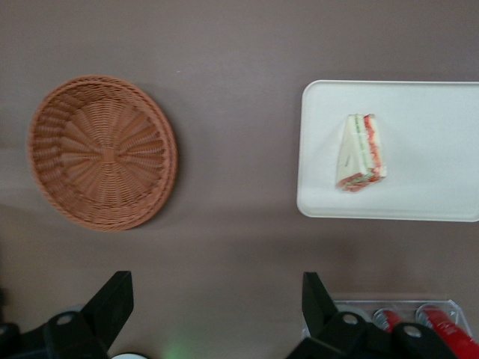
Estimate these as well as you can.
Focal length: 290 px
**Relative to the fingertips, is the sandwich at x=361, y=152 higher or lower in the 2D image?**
higher

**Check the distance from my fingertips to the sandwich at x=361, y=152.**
approx. 40.1 cm

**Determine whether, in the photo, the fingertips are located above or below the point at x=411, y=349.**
above

